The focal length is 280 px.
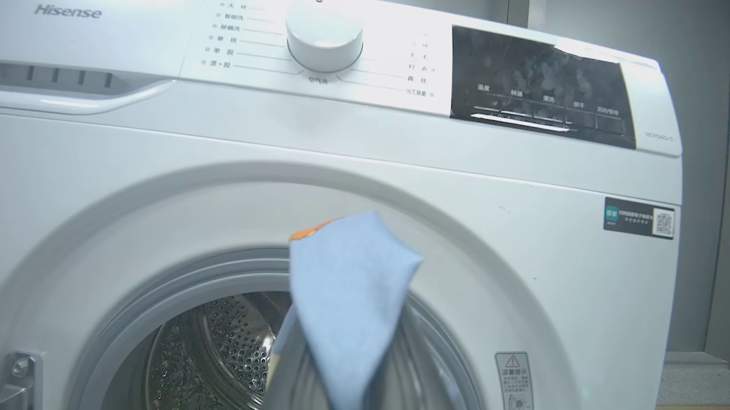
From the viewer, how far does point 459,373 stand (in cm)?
20.5

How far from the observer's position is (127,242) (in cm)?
18.4

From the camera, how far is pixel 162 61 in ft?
0.612

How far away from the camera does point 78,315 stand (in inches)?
7.20

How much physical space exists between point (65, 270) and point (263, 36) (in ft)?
0.694

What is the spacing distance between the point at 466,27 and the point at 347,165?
14.9 centimetres

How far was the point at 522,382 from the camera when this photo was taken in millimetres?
212

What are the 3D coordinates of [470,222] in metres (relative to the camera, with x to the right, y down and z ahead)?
(0.074, 0.017, 0.195)

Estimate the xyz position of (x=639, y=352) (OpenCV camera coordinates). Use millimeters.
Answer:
(212, 119, 204)

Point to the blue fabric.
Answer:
[348,302]

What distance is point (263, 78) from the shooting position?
7.55 inches

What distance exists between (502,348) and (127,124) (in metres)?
0.309

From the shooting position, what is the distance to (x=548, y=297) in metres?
0.198

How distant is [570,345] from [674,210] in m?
0.138

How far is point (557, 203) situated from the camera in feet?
0.666
